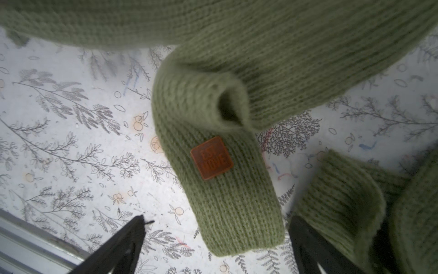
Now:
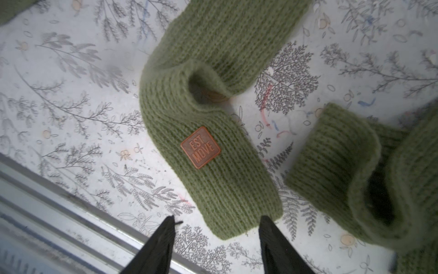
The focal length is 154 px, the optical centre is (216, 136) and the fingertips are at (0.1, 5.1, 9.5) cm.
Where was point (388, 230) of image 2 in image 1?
out of view
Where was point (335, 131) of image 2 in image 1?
[339, 183]
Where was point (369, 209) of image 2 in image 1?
[375, 271]
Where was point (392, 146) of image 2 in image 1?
[393, 193]
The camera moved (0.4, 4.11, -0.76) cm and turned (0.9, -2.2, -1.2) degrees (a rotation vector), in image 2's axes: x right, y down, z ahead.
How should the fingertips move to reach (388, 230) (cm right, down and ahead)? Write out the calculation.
In image 1: out of view, so can't triangulate
Depth ~ 9.1 cm
Right of the camera ~ 10.3 cm
Down from the camera ~ 5.2 cm
Offset = (right, down, depth) - fingertips = (10.3, 5.2, 9.1) - (0.1, 5.1, 9.5) = (10.2, 0.1, -0.4) cm
Between the fingers? no
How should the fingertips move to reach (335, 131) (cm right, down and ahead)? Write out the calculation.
In image 1: (339, 183)
Lens distortion: small
Without the rotation = (339, 183) rotated by (-0.9, 2.2, 1.2) degrees = (349, 190)
Parallax in y = 190 - 131 = 59 px
Pixels from centre = 190 - 136 = 54 px
Depth = (focal length * move down - pixels from centre * move ahead) / parallax = (154 * 4.11 - 54 * (-0.76)) / 59 = (632.94 - (-41.04)) / 59 = 673.98 / 59 = 11.4 cm
Right of the camera = (x - centre x) * depth / focal length = (335 - 216) * 11.4 / 154 = 8.8 cm
Down from the camera = (y - centre y) * depth / focal length = (131 - 136) * 11.4 / 154 = -0.4 cm
Offset = (right, down, depth) - fingertips = (8.8, -0.4, 11.4) - (0.1, 5.1, 9.5) = (8.7, -5.5, 1.9) cm
Between the fingers? no
